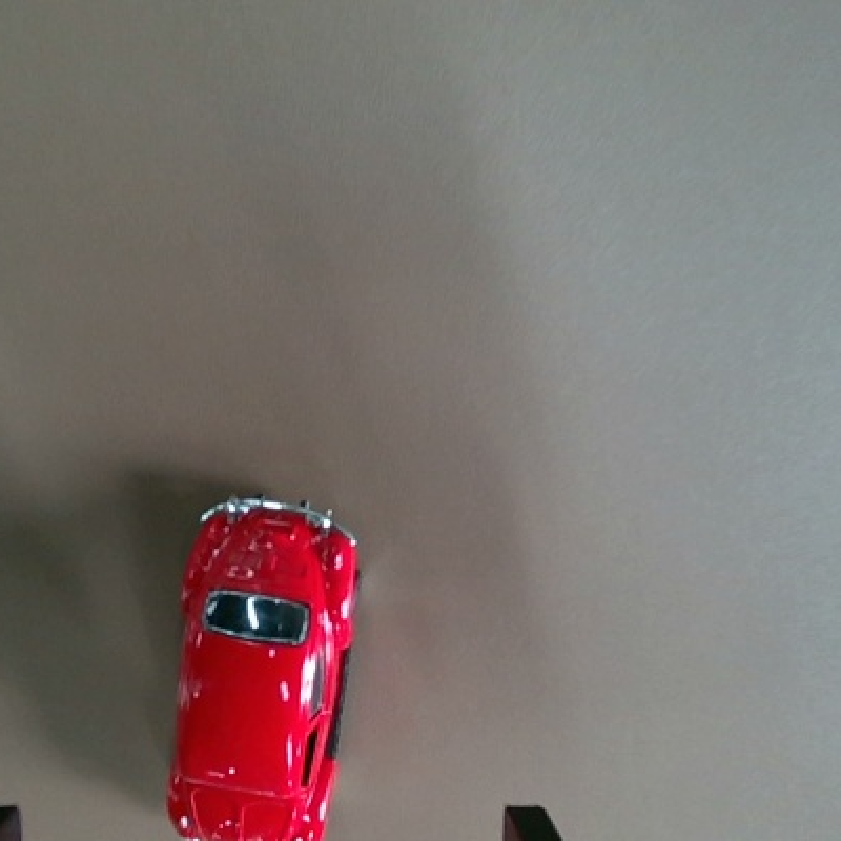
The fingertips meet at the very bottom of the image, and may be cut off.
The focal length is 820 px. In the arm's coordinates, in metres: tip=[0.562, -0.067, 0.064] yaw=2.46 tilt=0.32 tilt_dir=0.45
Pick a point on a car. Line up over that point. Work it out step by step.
Car: pixel (270, 577)
Spot straight below the gripper: (294, 711)
Error right in the picture ~ -0.007 m
Error up in the picture ~ 0.031 m
Picture right, in the arm's axes = (cos(yaw), sin(yaw)) = (cos(2.46), sin(2.46)) = (-0.777, 0.630)
Picture up, in the arm's axes = (-sin(yaw), cos(yaw)) = (-0.630, -0.777)
Move = error right * picture right + error up * picture up = -0.007 * (-0.777, 0.630) + 0.031 * (-0.630, -0.777) = (-0.014, -0.028) m
New position = tip + move = (0.562, -0.067) + (-0.014, -0.028) = (0.548, -0.095) m
Length of the move = sqrt((-0.014)**2 + (-0.028)**2) = 0.031 m
Lined up already (within 0.02 m)? 0.031 >= 0.02, so no
